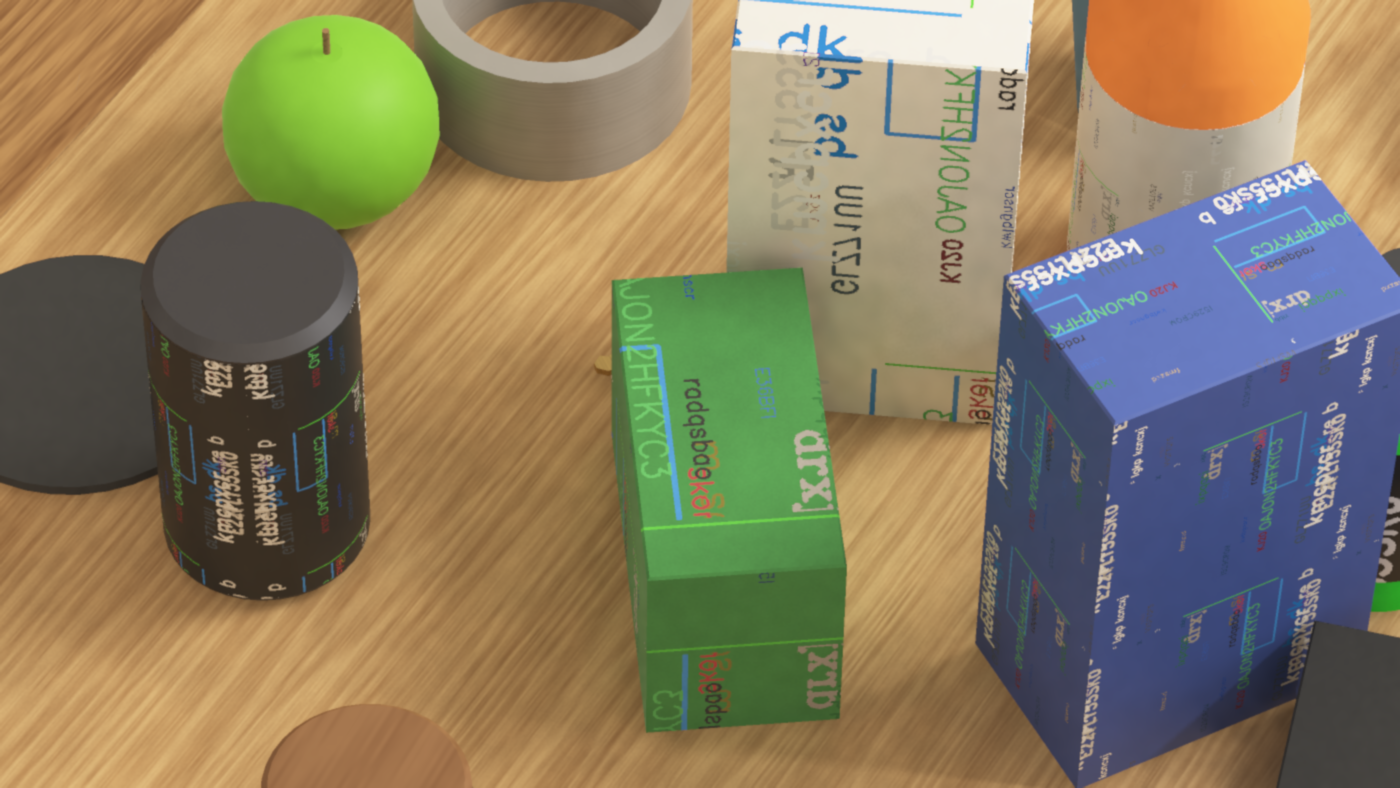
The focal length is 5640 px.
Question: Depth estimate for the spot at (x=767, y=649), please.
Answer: 5.7 feet

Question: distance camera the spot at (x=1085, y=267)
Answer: 5.4 feet

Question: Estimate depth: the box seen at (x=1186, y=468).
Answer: 5.4 feet

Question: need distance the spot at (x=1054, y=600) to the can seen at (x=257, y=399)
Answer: 0.8 feet

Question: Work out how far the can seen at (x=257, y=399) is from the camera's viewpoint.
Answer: 5.6 feet

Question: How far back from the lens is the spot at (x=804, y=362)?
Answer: 5.7 feet

